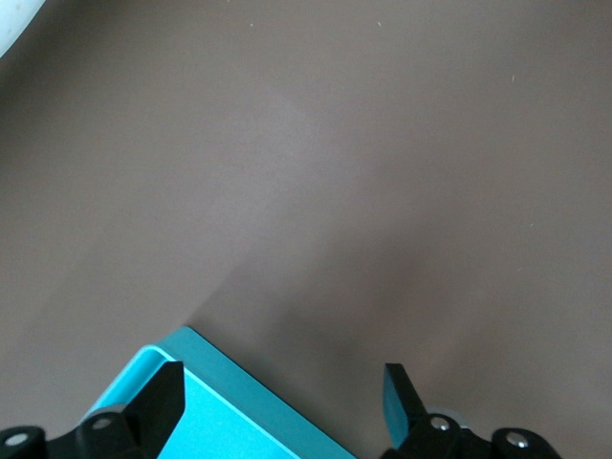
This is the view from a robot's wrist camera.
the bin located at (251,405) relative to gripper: 5.1 cm left, 13.6 cm down, 20.9 cm forward
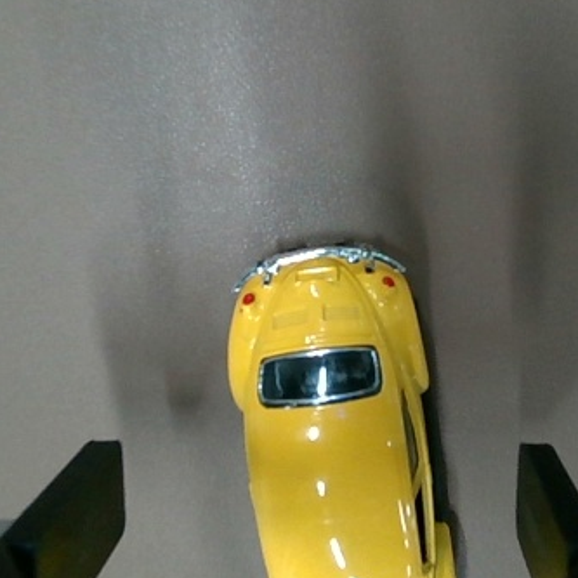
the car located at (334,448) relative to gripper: 0.4 cm right, 1.5 cm up, 2.6 cm back
